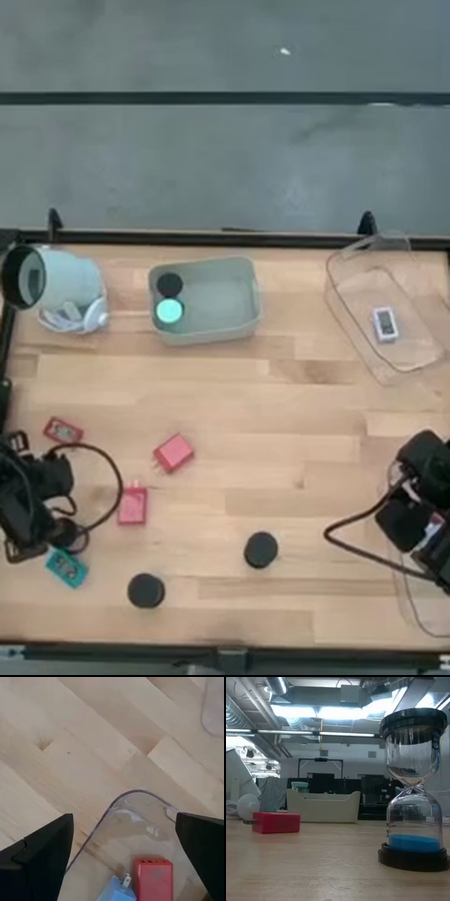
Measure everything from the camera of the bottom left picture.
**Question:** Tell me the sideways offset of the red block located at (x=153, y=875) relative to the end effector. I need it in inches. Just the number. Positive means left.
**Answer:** -1.8

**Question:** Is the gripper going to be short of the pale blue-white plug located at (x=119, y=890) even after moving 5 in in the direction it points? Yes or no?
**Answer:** No.

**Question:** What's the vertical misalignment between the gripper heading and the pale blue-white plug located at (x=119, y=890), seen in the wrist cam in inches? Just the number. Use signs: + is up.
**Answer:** -5.3

